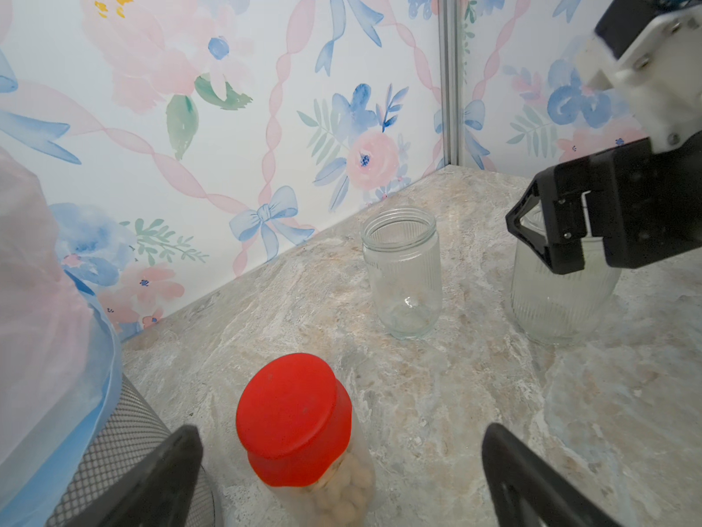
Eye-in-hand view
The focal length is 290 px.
Prompt: For this image, determine the depth of the surface at (473, 165). Measure in cm.
Response: 75.7 cm

Prompt: Find the depth of the surface at (30, 410). Measure in cm.
Response: 10.3 cm

Prompt: Tell me the distance from the camera to the surface at (433, 447). Measure in cm.
Response: 25.9 cm

Prompt: Please identify which of the surface at (141, 446) and the surface at (103, 435) is nearest the camera.
Response: The surface at (103, 435)

Prompt: i need the depth for the surface at (267, 403)
Measure in cm.
Response: 17.7 cm

